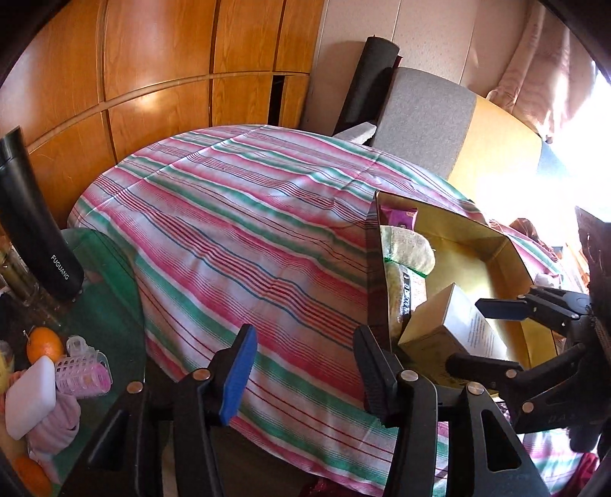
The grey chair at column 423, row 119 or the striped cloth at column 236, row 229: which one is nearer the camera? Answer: The striped cloth
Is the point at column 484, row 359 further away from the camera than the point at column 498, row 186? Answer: No
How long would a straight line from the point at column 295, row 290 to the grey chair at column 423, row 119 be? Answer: 0.977m
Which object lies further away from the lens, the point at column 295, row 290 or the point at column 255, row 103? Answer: The point at column 255, row 103
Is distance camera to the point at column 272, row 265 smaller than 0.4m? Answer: Yes
